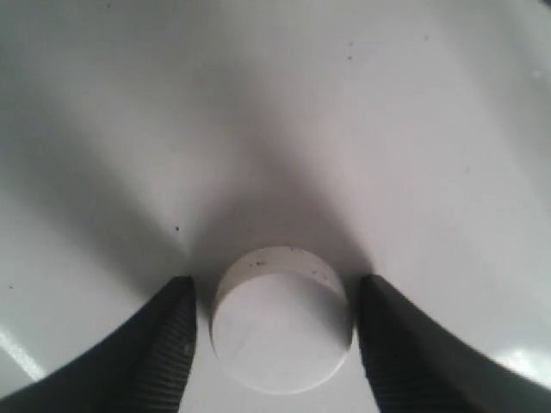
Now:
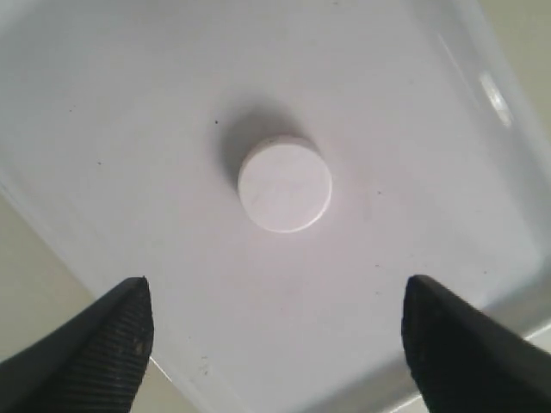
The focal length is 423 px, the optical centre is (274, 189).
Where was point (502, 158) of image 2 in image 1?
out of view
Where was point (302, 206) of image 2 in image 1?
[307, 359]
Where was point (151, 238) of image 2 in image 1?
hidden
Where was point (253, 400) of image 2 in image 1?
out of view
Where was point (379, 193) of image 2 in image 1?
hidden
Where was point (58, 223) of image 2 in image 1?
out of view
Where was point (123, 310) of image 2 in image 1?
on the gripper
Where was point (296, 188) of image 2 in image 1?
[298, 334]
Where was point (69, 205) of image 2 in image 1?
out of view
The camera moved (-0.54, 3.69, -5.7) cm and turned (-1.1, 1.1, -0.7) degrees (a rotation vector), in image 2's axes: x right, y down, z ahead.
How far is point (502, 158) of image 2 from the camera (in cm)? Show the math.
Same point in image 1: out of view, so can't triangulate
Estimated depth ≈ 18.0 cm
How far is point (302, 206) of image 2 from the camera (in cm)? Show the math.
Same point in image 1: (307, 359)
Lens distortion: small
With the camera's turn undone = (307, 359) rotated by (1.1, -1.1, 0.7) degrees = (297, 350)
Shift in y = 350 − 206 = 144 px
Pixels from centre = 350 − 189 = 161 px
Depth = (focal length × move down − pixels from centre × move ahead) / shift = (423 × 3.69 − 161 × (-5.7)) / 144 = (1560.87 − (-917.7)) / 144 = 2478.57 / 144 = 17.2 cm
